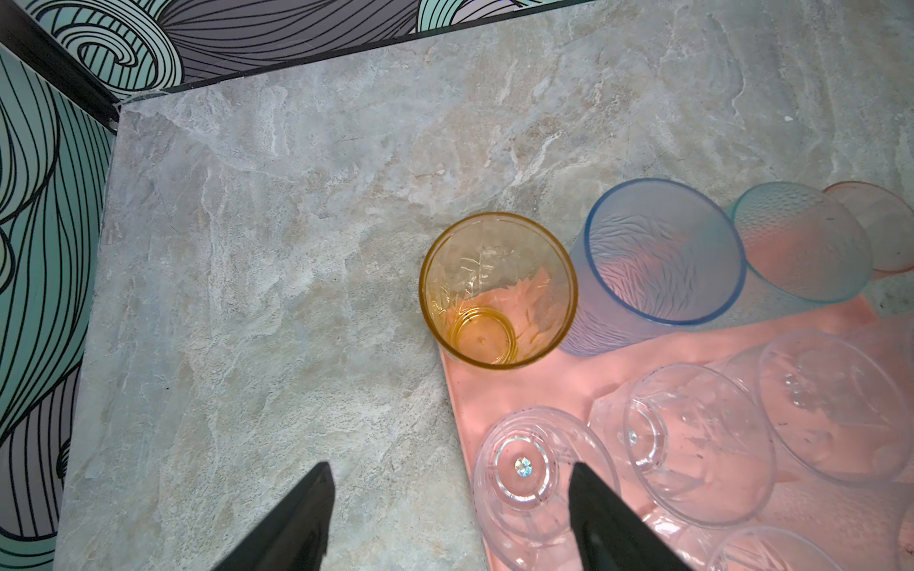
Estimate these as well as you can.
Q: how far is the hand from the salmon-pink tray at x=563, y=381 at the finger tips
1: 5.4 inches
2: 2.1 inches
3: 3.4 inches
4: 8.7 inches
A: 4
